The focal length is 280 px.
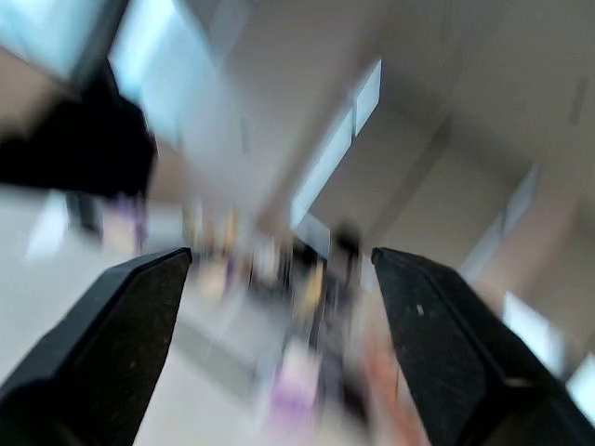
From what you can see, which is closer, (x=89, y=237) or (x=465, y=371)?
(x=465, y=371)

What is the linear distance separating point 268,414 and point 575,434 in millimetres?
606

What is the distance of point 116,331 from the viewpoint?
63 mm

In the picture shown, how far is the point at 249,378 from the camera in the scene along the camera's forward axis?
647 mm

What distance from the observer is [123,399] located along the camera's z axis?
0.07 metres

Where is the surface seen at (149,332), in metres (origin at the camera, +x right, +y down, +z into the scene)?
(-0.037, 0.025, 0.076)

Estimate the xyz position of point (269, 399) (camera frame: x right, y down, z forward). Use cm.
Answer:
(-3.9, 31.9, 56.6)

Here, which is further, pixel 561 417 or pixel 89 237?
pixel 89 237

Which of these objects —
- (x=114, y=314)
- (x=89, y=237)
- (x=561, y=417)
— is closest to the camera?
(x=561, y=417)

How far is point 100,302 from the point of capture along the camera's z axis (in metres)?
0.06

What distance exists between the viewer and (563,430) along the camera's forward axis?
0.04 meters

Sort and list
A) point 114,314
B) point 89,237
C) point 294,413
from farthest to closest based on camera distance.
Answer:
point 89,237 → point 294,413 → point 114,314

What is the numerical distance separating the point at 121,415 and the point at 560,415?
8.4cm

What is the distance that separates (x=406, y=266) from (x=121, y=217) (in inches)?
34.78

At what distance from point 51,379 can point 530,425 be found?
8.0 cm

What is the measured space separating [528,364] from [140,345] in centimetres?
8.3

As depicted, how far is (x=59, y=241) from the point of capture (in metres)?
0.65

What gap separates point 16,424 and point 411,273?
8.6 centimetres

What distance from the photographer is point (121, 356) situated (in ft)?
0.21

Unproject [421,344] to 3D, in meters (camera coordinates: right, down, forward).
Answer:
(0.034, 0.027, 0.072)

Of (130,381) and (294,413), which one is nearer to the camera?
(130,381)

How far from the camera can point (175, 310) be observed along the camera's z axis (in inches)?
3.66

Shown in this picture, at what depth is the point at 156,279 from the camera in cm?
8.0
